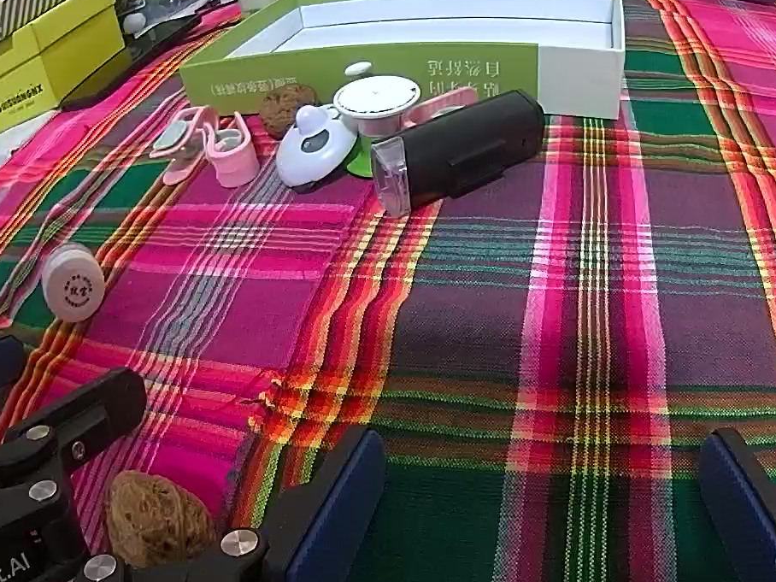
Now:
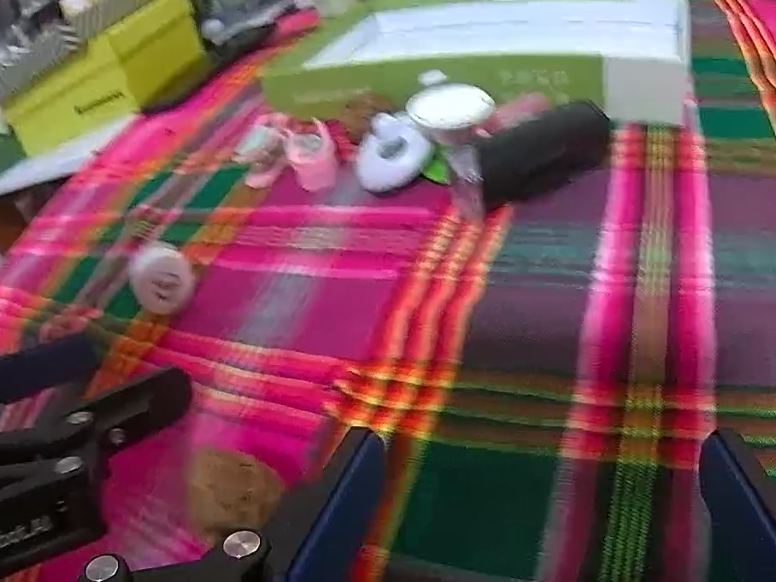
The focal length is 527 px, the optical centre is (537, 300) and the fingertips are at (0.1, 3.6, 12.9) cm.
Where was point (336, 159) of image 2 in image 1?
[255, 153]
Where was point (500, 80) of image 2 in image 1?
[430, 70]
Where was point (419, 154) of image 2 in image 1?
[342, 147]
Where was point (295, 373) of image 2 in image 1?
[215, 386]
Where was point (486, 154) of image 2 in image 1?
[414, 146]
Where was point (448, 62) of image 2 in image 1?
[375, 53]
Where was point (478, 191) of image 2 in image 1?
[404, 186]
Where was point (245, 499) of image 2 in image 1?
[167, 530]
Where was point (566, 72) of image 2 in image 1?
[498, 63]
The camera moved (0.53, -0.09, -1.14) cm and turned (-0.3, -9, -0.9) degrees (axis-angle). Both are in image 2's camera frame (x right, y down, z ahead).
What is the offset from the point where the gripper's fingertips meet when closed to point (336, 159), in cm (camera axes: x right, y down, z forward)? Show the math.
Same point in image 1: (255, 153)
Lens distortion: too large to triangulate
Depth ≈ 23.1 cm
Right of the camera ≈ -9.6 cm
Down from the camera ≈ -6.7 cm
From the fingertips = (right, down, depth) - fingertips = (-9.6, -6.7, 23.1) - (0.1, 3.6, 12.9) = (-9.7, -10.3, 10.2) cm
Between the fingers? no
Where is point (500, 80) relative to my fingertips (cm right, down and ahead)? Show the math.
Same point in image 1: (430, 70)
Lens distortion: too large to triangulate
Depth ≈ 23.6 cm
Right of the camera ≈ -1.8 cm
Down from the camera ≈ -10.5 cm
From the fingertips = (right, down, depth) - fingertips = (-1.8, -10.5, 23.6) - (0.1, 3.6, 12.9) = (-1.9, -14.1, 10.7) cm
Between the fingers? no
